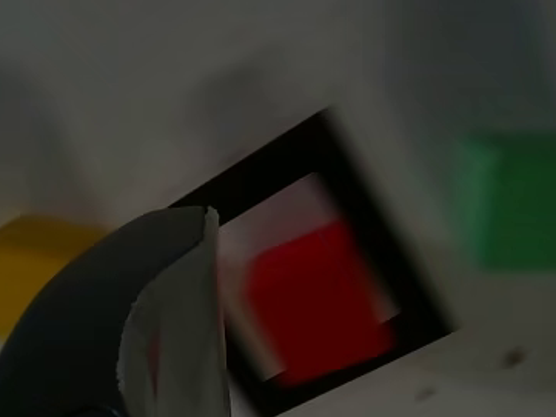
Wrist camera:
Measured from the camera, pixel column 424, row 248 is 0.243 m away.
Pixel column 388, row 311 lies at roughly 0.251 m from the camera.
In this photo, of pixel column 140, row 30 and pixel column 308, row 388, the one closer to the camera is pixel column 140, row 30.
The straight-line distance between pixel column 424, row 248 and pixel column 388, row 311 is 0.030 m.
